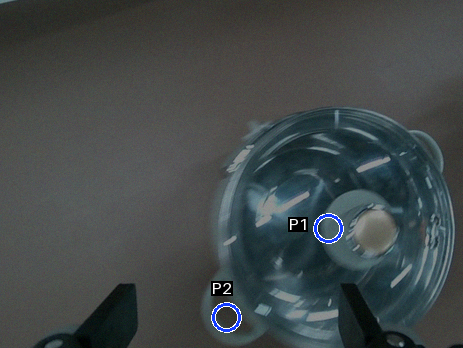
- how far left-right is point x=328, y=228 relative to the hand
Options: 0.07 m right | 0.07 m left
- 0.07 m right
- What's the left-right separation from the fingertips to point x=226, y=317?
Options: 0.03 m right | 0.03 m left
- 0.03 m left
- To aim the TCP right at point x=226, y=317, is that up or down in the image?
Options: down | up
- down
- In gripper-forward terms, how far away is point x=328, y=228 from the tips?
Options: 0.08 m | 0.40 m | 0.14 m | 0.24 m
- 0.14 m
